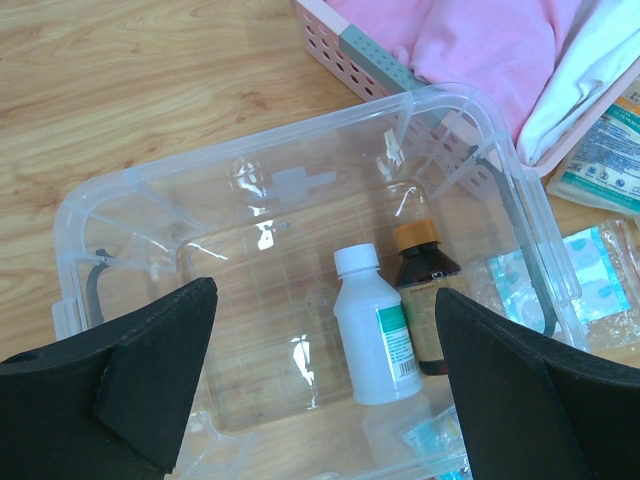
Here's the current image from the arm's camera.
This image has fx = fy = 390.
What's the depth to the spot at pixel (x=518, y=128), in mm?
~238 mm
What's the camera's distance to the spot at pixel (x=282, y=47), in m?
~0.324 m
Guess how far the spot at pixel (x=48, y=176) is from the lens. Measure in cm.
~31.1 cm
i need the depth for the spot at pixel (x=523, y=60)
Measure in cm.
~23.0 cm
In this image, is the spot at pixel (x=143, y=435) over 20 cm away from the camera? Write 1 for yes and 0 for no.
0
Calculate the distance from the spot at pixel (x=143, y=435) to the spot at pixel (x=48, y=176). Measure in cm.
~29.9 cm
